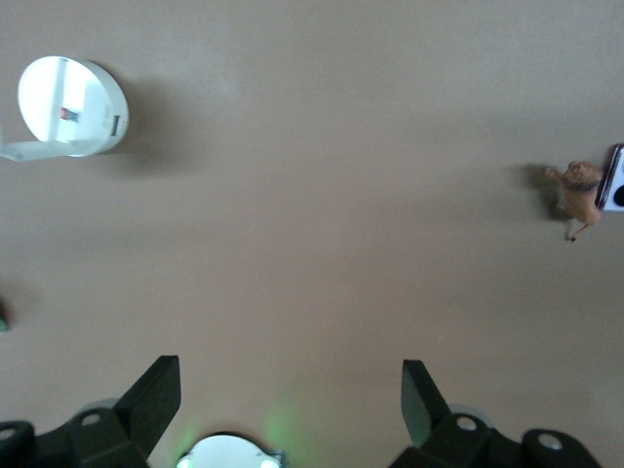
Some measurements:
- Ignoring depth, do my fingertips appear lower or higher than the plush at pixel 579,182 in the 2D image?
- lower
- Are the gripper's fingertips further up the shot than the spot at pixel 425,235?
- no
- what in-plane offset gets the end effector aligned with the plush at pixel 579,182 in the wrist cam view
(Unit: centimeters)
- right 31.1 cm and up 10.2 cm
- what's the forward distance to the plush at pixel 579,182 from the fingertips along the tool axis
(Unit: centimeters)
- roughly 27.2 cm
